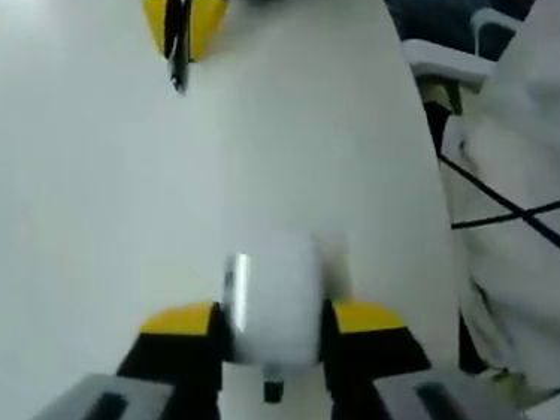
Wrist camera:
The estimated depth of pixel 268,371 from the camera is 97 millimetres.
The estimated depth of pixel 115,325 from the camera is 136 millimetres.
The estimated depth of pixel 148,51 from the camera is 208 millimetres.
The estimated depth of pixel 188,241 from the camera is 151 millimetres.
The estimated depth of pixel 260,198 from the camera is 157 millimetres.
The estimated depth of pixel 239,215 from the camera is 154 millimetres.
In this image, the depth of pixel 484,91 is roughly 340 millimetres.
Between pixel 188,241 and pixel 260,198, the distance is 42 millimetres.
